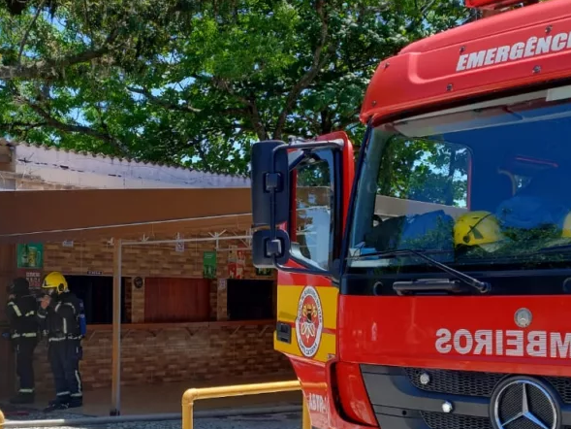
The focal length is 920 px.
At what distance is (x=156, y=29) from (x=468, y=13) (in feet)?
18.7

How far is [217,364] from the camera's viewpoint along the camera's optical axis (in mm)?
16315

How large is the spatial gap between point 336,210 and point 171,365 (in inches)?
440

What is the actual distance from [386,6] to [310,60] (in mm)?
1735

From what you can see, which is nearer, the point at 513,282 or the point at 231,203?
the point at 513,282

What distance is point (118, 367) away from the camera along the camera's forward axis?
38.8 ft

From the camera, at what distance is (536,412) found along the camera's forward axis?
3855 mm

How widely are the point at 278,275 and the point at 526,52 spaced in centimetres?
200

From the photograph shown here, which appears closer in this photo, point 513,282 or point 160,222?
point 513,282

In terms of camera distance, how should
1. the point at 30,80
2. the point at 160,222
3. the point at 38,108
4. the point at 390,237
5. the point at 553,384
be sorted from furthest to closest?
1. the point at 38,108
2. the point at 30,80
3. the point at 160,222
4. the point at 390,237
5. the point at 553,384

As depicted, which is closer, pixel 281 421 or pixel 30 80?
pixel 281 421

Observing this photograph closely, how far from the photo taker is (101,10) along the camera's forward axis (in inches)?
608

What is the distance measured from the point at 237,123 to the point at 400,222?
15561 millimetres

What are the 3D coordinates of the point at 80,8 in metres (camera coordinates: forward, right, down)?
(15.56, -3.38, -3.38)

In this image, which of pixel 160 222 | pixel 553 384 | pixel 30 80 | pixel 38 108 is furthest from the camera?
pixel 38 108

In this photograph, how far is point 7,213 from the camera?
12.5 m

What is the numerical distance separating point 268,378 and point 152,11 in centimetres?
686

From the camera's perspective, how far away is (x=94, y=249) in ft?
46.8

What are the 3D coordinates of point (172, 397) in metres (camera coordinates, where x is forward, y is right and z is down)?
(13.60, -1.70, 2.73)

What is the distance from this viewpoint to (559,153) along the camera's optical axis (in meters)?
4.11

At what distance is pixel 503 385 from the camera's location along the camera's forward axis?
3946 millimetres

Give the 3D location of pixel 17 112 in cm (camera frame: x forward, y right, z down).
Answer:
(2241, -644, -244)

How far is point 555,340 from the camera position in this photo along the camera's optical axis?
3.78 m
